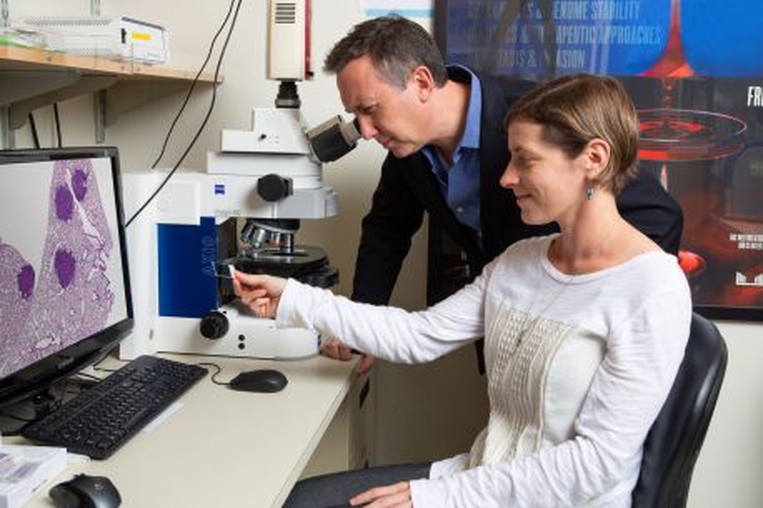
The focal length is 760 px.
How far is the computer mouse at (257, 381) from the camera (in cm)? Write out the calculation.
Edge pixels: (228, 382), (288, 382)
Actual size: about 11.5 cm
Apparent size = 288 - 228 = 60 px
Distance = focal length * actual size / apparent size = 760 * 11.5 / 60 = 145.7 cm
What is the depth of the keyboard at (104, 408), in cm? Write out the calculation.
Edge pixels: (23, 435), (207, 370)
Actual size: about 33.4 cm
Apparent size = sqrt((207 - 23)^2 + (435 - 370)^2) = 195 px
Distance = focal length * actual size / apparent size = 760 * 33.4 / 195 = 130.2 cm
